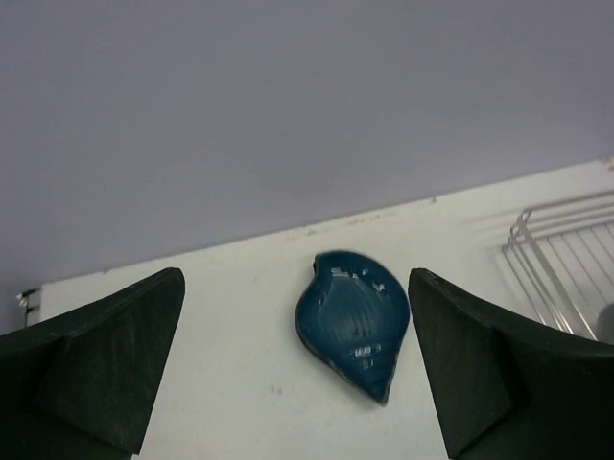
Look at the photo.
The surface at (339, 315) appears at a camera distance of 524mm.
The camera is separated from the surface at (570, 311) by 576mm.
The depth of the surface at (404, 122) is 502mm.
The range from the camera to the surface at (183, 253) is 608mm.
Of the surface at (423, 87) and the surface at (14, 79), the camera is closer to the surface at (14, 79).
